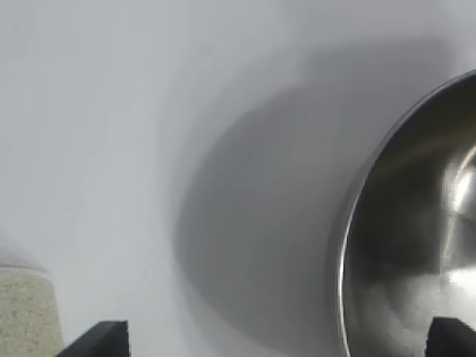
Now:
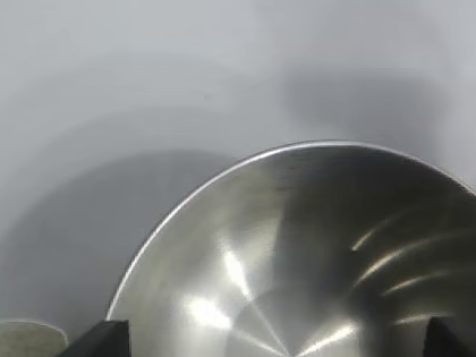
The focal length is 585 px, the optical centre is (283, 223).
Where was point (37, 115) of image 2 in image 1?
[26, 61]
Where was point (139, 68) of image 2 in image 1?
[133, 16]
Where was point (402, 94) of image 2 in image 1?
[404, 53]
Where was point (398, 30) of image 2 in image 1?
out of view
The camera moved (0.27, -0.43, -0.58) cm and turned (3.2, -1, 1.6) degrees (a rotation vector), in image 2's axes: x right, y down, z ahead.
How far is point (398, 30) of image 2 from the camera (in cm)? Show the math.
Same point in image 1: out of view, so can't triangulate
Estimated depth ≈ 37.6 cm
